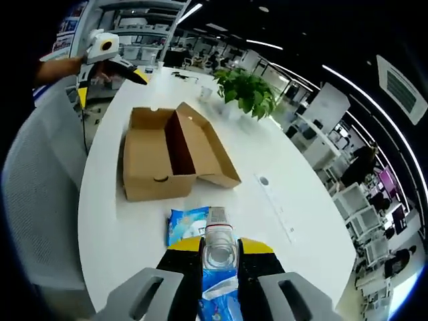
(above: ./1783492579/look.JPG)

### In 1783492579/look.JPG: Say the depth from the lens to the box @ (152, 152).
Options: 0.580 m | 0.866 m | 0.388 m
0.388 m

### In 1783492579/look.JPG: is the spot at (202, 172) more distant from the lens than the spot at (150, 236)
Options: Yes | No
Yes

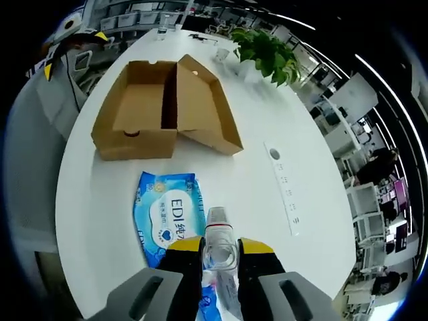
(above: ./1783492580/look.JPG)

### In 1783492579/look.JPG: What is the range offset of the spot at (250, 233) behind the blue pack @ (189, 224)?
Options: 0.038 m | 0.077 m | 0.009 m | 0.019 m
0.077 m

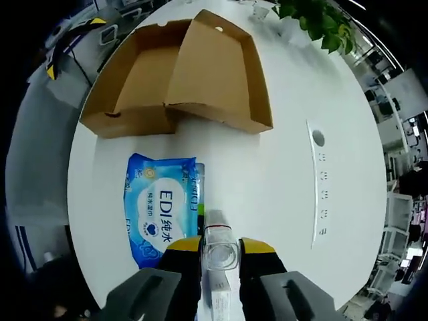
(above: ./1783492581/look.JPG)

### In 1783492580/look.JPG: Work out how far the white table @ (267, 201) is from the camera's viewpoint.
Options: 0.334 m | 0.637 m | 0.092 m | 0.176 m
0.334 m

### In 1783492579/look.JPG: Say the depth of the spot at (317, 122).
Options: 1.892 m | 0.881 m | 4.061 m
4.061 m

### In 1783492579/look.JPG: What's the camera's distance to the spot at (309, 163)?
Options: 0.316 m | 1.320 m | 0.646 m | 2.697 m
2.697 m

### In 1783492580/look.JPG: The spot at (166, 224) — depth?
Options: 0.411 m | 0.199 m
0.199 m

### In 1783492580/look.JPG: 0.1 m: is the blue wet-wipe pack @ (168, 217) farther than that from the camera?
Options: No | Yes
Yes

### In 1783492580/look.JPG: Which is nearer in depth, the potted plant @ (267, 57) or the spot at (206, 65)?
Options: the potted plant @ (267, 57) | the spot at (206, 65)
the potted plant @ (267, 57)

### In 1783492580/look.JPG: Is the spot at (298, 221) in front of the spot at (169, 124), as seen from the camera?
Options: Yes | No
No

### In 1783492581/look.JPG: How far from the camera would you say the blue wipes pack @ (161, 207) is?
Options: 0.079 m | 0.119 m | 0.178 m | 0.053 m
0.178 m

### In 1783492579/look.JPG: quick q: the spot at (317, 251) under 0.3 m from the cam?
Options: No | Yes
No

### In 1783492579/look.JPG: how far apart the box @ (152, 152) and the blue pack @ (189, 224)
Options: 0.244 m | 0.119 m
0.244 m

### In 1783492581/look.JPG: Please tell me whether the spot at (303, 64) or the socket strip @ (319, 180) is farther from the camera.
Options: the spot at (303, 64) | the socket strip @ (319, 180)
the spot at (303, 64)

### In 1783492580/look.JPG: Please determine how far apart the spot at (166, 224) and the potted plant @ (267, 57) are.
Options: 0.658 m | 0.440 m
0.658 m

